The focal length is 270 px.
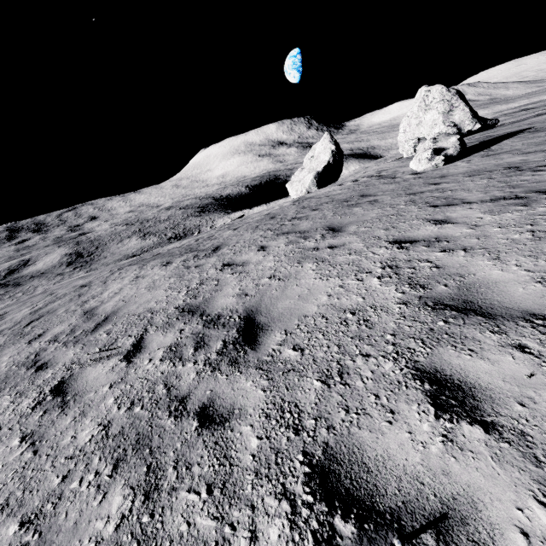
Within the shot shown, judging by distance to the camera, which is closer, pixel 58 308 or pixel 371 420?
pixel 371 420

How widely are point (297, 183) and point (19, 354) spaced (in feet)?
95.3

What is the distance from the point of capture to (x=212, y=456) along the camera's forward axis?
2152mm

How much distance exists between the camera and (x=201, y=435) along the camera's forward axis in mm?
2377

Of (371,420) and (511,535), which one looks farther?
(371,420)

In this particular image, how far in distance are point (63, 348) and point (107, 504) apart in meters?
4.32

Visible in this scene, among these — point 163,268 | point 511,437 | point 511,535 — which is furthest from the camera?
point 163,268

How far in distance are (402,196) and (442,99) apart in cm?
2475

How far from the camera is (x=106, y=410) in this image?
310 cm

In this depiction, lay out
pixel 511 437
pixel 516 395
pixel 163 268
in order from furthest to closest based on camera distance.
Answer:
pixel 163 268, pixel 516 395, pixel 511 437

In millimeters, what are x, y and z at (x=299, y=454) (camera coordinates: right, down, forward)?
(192, 1296, 1952)

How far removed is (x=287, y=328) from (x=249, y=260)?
351 cm

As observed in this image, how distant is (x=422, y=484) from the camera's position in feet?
5.14

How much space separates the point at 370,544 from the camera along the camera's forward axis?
1.40 meters

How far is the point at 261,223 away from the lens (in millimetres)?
11570

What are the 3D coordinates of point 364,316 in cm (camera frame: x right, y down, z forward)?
(108, 51, 322)

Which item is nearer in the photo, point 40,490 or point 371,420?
point 371,420

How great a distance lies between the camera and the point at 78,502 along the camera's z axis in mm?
2145

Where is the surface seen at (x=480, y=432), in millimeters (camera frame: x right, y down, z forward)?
(1303, 1004, 1713)

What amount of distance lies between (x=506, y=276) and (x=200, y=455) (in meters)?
3.59

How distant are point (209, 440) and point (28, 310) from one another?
11.5 meters

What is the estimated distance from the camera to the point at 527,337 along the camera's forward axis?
2.24 metres

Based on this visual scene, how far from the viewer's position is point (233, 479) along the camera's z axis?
1935 millimetres
